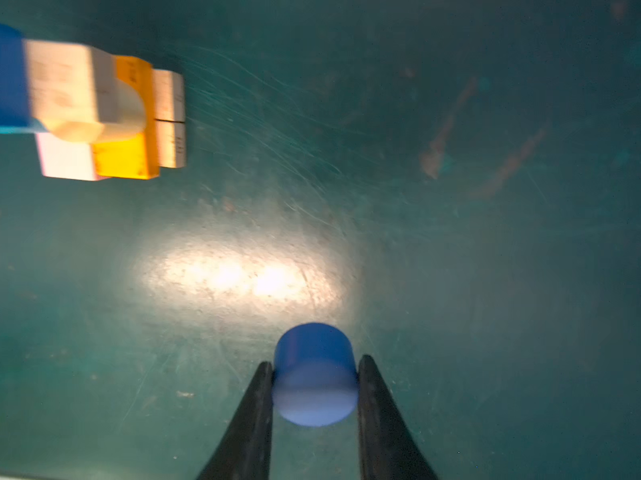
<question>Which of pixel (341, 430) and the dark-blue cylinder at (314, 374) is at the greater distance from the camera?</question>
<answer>Pixel (341, 430)</answer>
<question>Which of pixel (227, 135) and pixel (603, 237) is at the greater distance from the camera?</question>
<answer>Pixel (603, 237)</answer>
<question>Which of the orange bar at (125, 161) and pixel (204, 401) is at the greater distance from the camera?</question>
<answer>Pixel (204, 401)</answer>
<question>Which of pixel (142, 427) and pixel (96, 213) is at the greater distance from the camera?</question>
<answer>Pixel (142, 427)</answer>
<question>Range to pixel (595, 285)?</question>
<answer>About 8.0 inches</answer>
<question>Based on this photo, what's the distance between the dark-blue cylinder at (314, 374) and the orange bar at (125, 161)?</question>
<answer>About 5.6 inches</answer>
